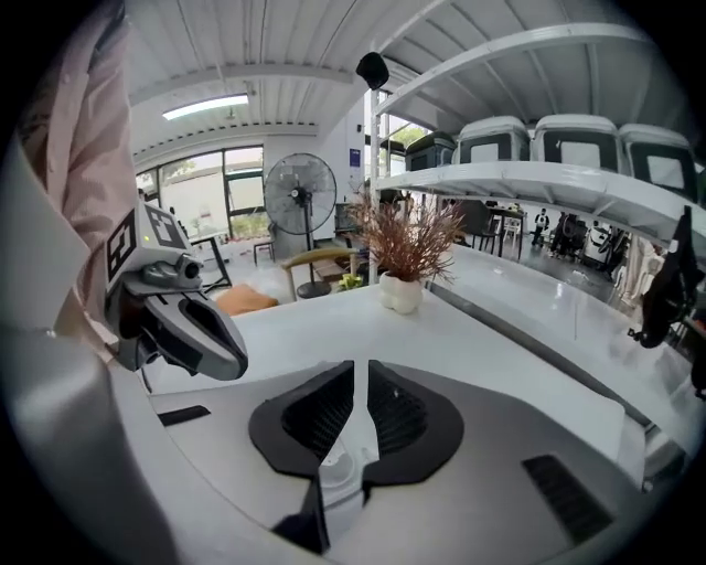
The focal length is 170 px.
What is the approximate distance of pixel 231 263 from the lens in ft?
9.35

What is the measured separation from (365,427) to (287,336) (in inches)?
8.47

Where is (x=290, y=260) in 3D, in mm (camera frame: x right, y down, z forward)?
(-306, -87, 699)

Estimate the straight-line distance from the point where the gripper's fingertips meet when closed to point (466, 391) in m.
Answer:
0.18

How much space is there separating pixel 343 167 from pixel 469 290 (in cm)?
433.8

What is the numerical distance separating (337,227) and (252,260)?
6.756 feet

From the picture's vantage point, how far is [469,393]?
0.552 feet

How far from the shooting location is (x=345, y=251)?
0.85 m

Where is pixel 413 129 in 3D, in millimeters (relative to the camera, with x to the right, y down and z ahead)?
(1674, -4798, 4074)

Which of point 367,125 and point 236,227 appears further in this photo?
point 367,125

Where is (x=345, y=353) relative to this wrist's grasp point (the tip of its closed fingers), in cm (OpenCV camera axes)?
(-1.7, 6.9, 15.9)

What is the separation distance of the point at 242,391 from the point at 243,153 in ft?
14.46

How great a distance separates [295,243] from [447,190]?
307.7cm

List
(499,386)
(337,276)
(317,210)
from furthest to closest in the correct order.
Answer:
(337,276)
(317,210)
(499,386)

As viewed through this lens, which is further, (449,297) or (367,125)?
(367,125)

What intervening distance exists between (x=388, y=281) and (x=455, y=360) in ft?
0.66

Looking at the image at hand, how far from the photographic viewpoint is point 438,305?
403mm

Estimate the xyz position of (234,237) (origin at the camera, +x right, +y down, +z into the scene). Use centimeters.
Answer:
(-271.2, -92.9, 303.7)

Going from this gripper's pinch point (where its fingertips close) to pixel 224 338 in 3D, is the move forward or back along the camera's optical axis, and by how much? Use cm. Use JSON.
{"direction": "forward", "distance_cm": 2.5}

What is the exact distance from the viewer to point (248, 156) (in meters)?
2.67

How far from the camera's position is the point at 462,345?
0.887ft

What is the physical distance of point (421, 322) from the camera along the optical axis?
13.38 inches

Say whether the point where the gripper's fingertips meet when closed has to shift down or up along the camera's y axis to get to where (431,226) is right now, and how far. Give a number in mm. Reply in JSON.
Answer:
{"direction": "up", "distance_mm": 146}

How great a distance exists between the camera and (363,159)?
3839 mm

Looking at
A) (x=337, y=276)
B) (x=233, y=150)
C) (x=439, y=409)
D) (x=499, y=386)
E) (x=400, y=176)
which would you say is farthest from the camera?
(x=233, y=150)

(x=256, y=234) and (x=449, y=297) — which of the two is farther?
(x=256, y=234)

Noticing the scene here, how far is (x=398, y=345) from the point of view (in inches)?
11.11
